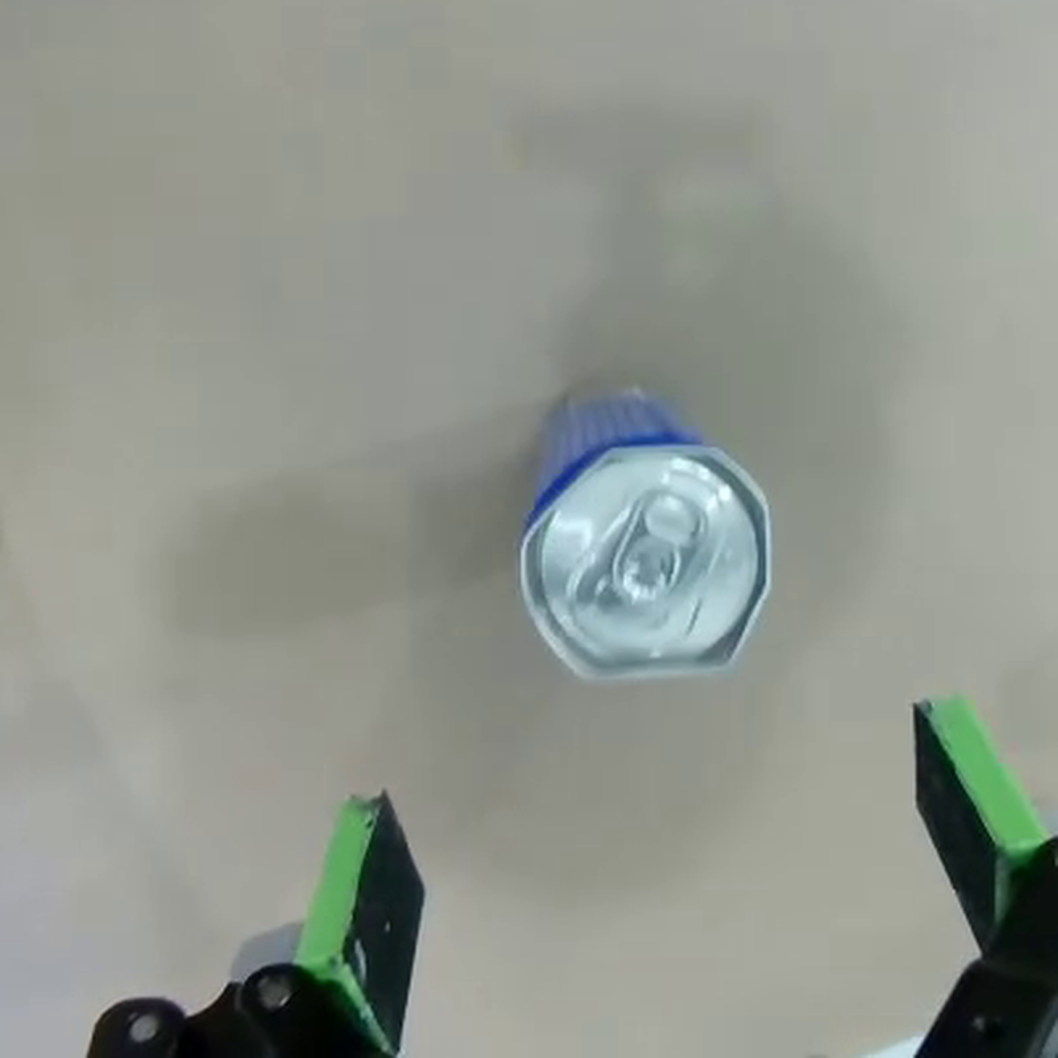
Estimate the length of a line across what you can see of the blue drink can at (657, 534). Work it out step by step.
Actual size ≈ 4.8 cm
Edges: (525, 534), (769, 534)
Size in the image = 769 − 525 = 244 px
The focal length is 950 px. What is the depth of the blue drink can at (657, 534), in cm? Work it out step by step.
Depth = focal length × actual size ÷ size in the image = 950 × 4.8 ÷ 244 = 18.7 cm
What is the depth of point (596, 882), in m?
0.338
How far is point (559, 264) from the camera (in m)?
0.299
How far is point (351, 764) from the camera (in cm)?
32.0
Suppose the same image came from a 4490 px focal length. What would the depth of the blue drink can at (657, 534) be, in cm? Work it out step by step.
Depth = focal length × actual size ÷ size in the image = 4490 × 4.8 ÷ 244 = 88.3 cm
